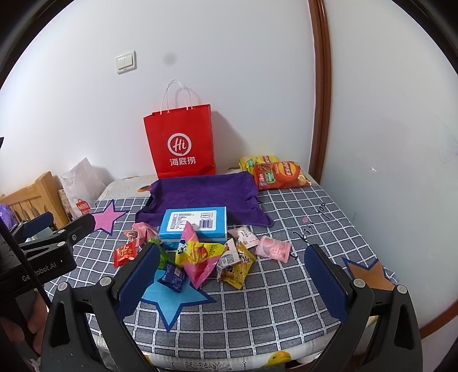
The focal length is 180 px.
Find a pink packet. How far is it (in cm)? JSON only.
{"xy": [271, 248], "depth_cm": 37.3}
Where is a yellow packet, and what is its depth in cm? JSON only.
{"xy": [234, 275], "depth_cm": 31.6}
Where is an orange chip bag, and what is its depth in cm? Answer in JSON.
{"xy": [279, 174], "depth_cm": 58.7}
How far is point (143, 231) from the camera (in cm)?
37.2
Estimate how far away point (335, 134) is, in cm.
61.9
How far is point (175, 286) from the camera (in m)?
0.298
